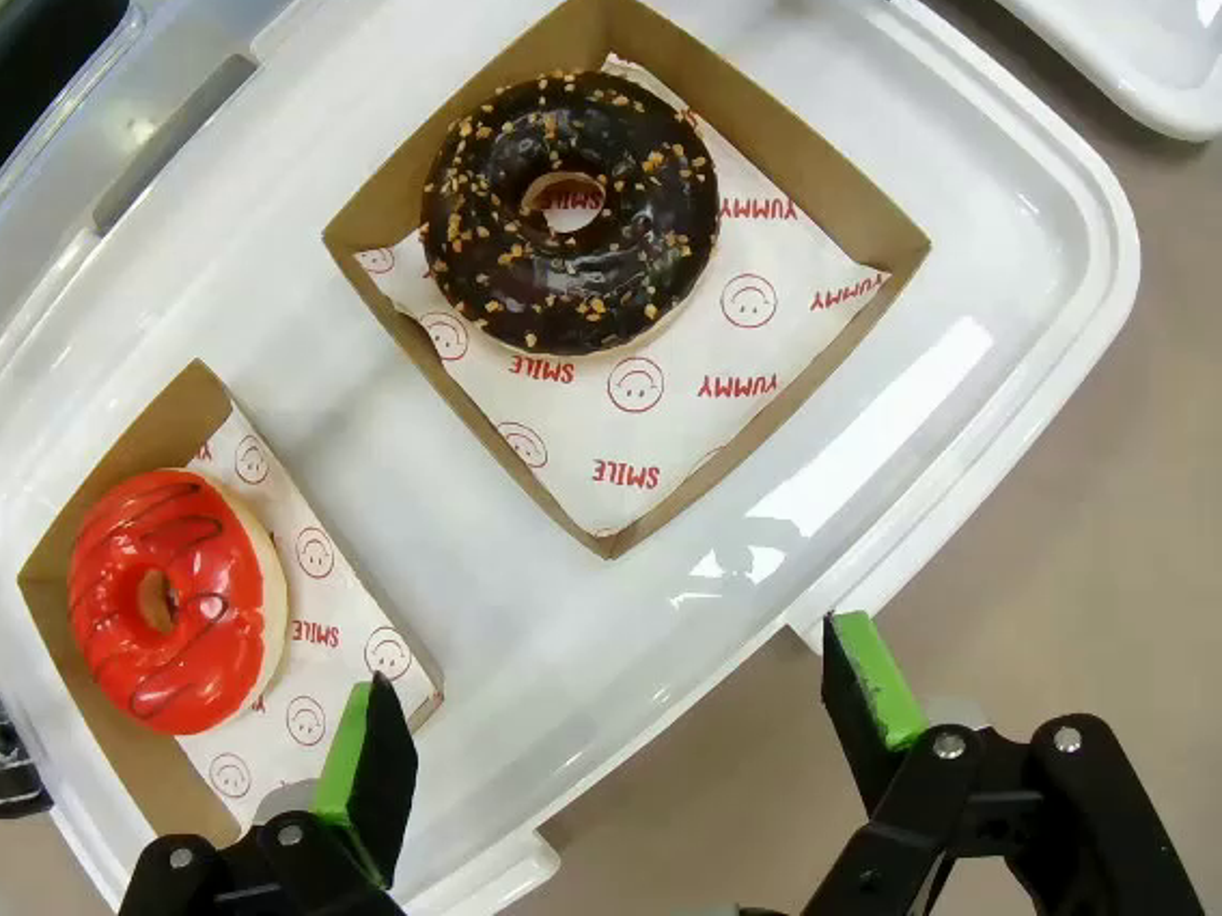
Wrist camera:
<question>Along the viewing direction, how far away is the brown cardboard holder near <602, 20>? No need to be exact.</question>
<answer>238 mm.</answer>
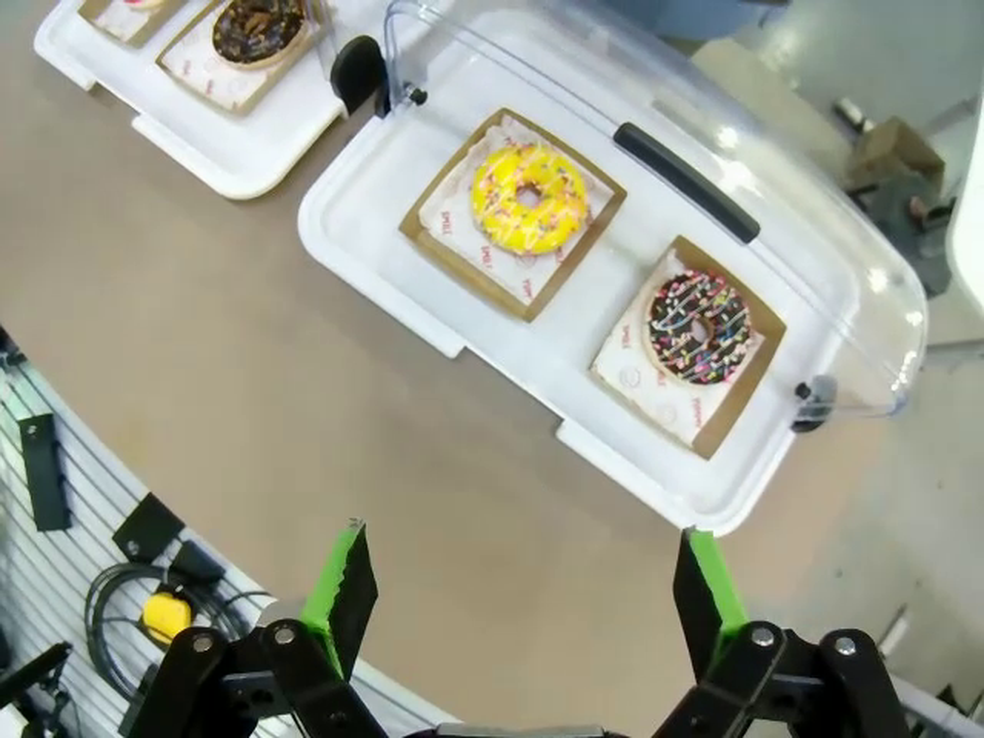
<question>Along the viewing direction, how far away is the dark sprinkled donut near <692, 299>? No need to be exact.</question>
<answer>426 mm.</answer>
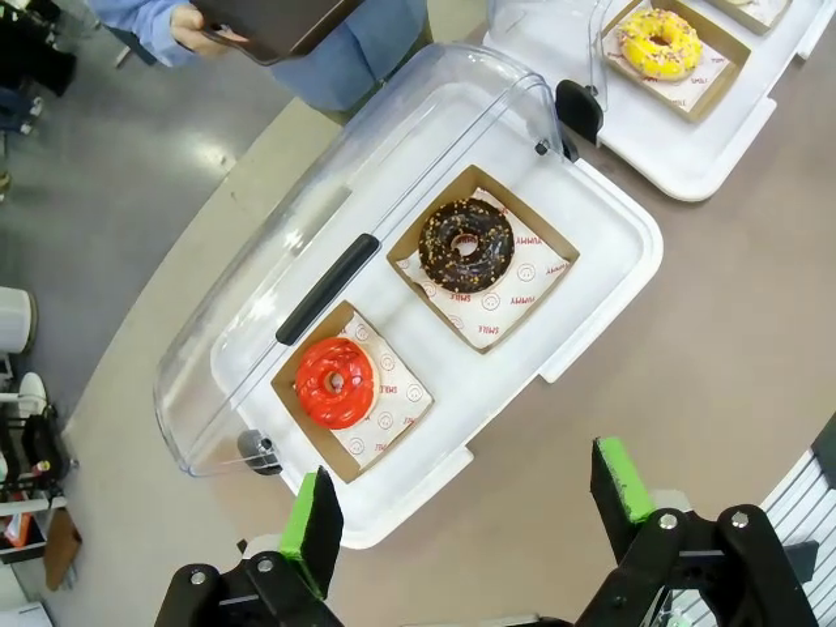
<question>Along the viewing direction, how far away is the red donut near <337, 385>? No need to be exact.</question>
<answer>475 mm.</answer>
